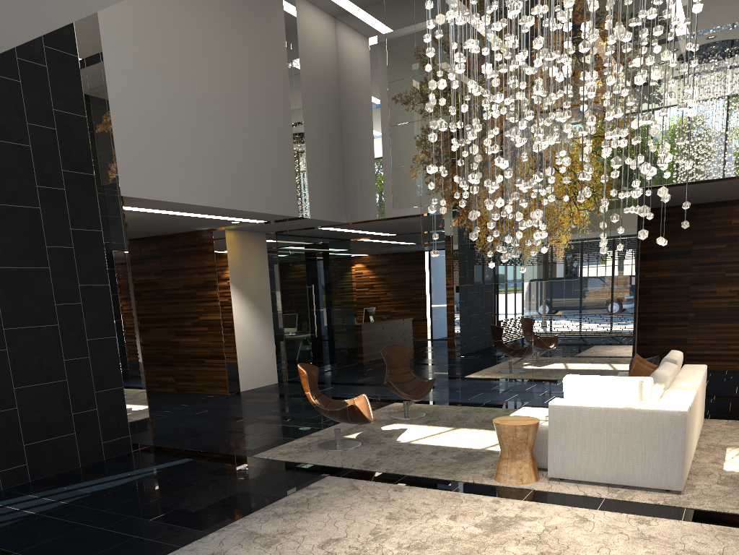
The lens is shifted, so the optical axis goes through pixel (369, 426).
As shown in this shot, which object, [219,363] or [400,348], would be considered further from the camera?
[219,363]

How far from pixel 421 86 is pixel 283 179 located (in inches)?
90.6

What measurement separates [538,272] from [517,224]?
2.31ft

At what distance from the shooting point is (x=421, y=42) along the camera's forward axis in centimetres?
840

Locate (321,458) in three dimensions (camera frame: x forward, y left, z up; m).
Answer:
(6.35, 0.49, -0.32)

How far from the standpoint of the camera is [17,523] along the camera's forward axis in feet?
16.2

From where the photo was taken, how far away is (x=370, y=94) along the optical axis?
32.5 ft

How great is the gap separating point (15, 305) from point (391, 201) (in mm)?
6145

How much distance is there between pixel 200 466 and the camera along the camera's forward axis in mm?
6332

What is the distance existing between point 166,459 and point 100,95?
12.7 ft

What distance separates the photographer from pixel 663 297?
1100 centimetres

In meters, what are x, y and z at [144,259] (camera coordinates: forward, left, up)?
(11.31, 4.09, 3.05)

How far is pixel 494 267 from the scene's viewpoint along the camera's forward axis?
854 centimetres

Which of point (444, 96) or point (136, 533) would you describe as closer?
point (136, 533)

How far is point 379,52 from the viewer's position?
31.7ft

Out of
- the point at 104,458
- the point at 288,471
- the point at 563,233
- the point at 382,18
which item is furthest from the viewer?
the point at 382,18

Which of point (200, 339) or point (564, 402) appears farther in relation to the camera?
point (200, 339)

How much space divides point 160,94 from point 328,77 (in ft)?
12.1

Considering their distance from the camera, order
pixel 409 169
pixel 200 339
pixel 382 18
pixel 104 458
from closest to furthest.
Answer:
pixel 104 458, pixel 409 169, pixel 382 18, pixel 200 339

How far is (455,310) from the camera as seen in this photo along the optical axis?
9929 mm

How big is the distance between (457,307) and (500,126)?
271 cm

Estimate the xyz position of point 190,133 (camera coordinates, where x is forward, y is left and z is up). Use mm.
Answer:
(7558, 2169, 3564)

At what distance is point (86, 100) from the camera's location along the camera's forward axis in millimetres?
6355
